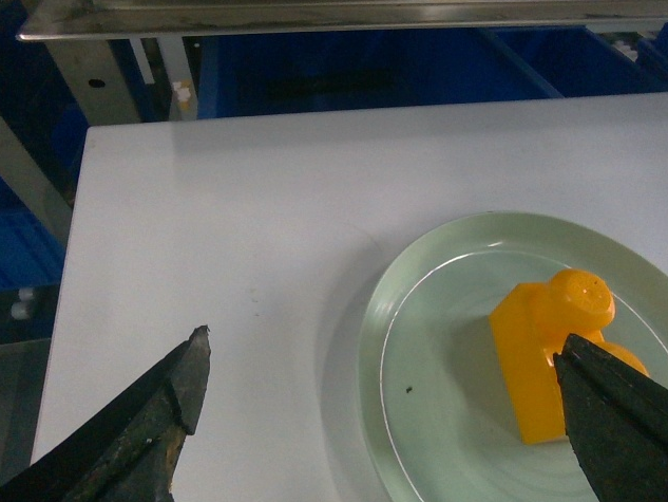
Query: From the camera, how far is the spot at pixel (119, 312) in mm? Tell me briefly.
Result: The camera is 211 mm from the spot at pixel (119, 312).
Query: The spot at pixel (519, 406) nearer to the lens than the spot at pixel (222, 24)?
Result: yes
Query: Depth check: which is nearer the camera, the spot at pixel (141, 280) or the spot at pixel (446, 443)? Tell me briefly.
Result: The spot at pixel (446, 443).
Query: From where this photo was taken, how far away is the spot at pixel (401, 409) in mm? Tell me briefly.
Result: Roughly 188 mm.
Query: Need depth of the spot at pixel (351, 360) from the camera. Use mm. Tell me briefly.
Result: Close to 202 mm.
